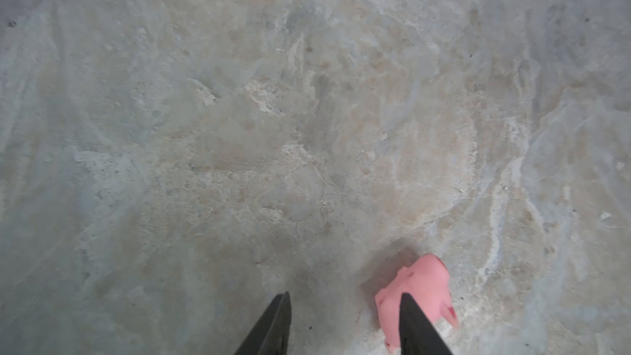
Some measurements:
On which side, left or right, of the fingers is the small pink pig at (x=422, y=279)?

My answer: right.

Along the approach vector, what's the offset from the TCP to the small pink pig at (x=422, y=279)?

Approx. 0.026 meters.

